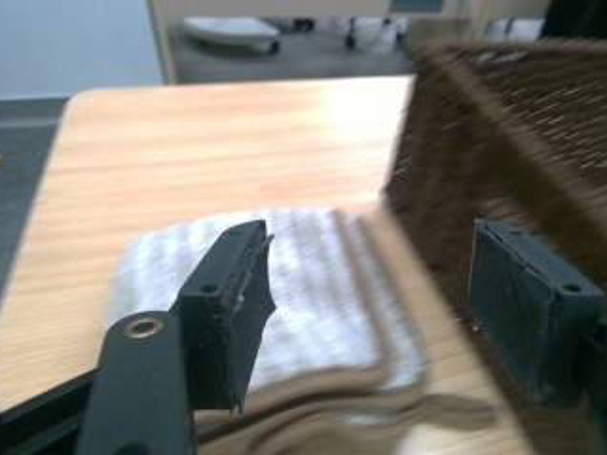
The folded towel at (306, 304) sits 0.21 m from the camera.
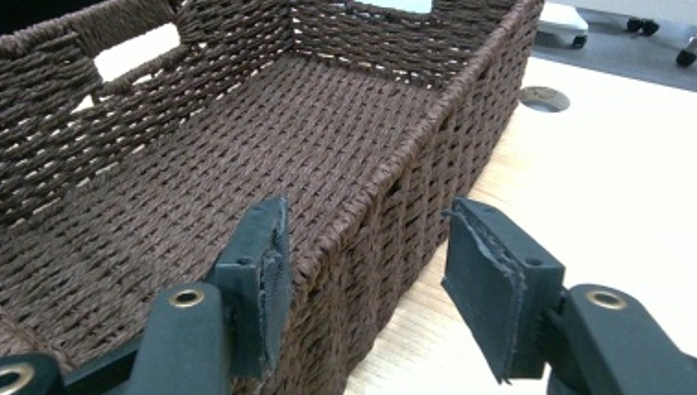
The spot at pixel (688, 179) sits 0.31 m from the camera.
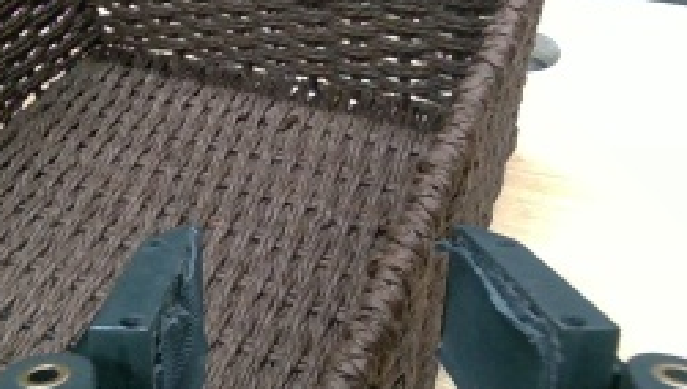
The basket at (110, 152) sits 0.29 m from the camera.
